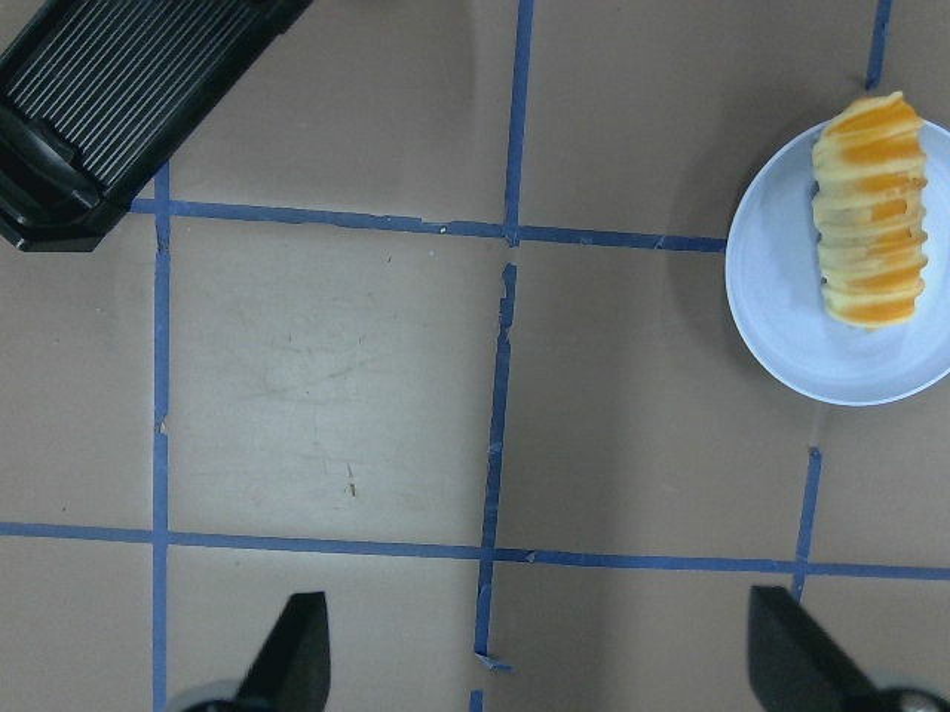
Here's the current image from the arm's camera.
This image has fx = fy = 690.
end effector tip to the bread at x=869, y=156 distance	0.393 meters
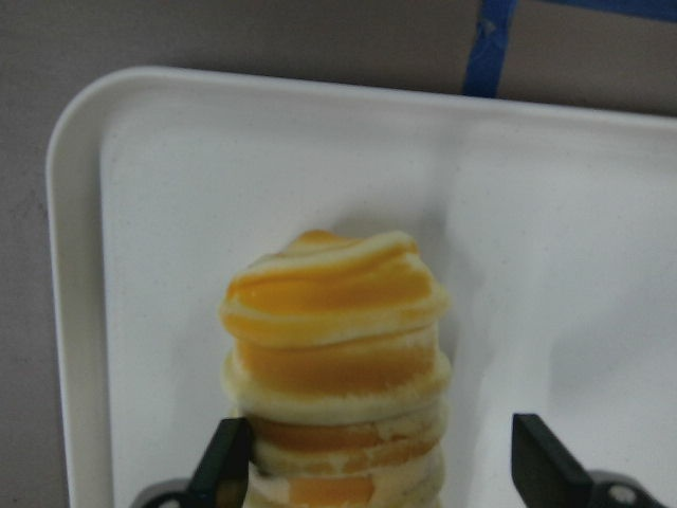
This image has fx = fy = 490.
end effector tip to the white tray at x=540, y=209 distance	0.088 meters
